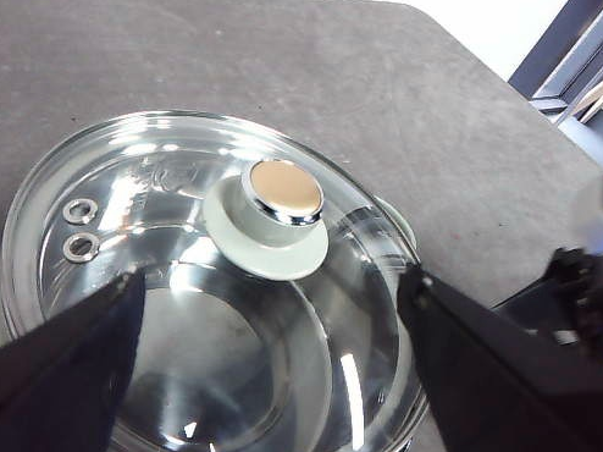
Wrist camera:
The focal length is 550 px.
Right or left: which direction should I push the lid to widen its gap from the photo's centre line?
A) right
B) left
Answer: B
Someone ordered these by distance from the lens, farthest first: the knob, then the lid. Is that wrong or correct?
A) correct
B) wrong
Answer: B
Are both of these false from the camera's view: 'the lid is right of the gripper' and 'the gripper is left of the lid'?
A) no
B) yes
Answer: B
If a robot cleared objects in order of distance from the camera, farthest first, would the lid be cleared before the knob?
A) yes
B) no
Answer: A
